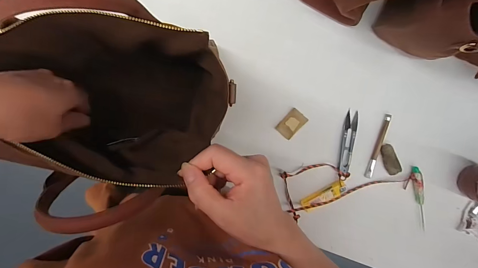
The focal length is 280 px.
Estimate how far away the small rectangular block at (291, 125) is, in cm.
46.1
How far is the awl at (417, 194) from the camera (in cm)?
48.4
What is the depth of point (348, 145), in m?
0.46
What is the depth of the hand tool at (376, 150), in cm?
47.1
